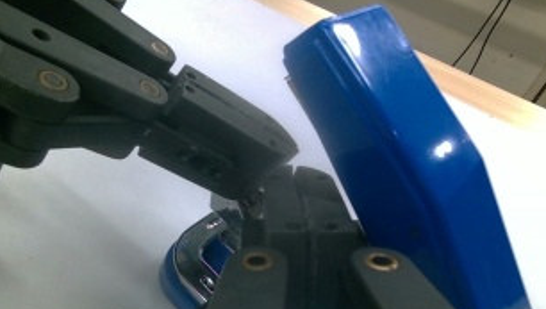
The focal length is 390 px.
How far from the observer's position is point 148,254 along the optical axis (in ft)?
0.469

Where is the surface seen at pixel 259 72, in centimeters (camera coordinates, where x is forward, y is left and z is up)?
(25.6, 0.9, 5.3)

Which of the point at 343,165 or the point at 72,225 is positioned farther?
the point at 72,225

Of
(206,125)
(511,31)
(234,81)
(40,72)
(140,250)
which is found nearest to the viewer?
(40,72)

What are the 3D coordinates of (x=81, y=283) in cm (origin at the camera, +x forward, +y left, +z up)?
(13.0, 6.7, -4.5)

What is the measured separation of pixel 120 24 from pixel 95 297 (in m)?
0.089

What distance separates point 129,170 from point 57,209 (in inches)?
1.33

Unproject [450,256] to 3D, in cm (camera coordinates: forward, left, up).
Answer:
(8.2, -3.7, -2.1)

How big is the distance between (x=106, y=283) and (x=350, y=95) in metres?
0.106

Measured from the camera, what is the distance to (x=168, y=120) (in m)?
0.096

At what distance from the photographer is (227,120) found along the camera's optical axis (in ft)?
0.327

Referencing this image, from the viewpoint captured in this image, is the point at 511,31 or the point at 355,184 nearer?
the point at 355,184

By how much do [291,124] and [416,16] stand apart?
120.4cm

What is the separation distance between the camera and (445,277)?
3.18 inches

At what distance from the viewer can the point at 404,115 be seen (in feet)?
0.271

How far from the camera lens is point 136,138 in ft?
0.301

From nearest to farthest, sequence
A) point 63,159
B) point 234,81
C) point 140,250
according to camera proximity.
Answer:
point 140,250 < point 63,159 < point 234,81

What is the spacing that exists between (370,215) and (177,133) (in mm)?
50

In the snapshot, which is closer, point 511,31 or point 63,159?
point 63,159

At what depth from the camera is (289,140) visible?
11.6 cm

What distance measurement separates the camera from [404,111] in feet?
0.275

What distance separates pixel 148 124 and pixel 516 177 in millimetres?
206

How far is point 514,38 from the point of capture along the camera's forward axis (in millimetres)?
1160
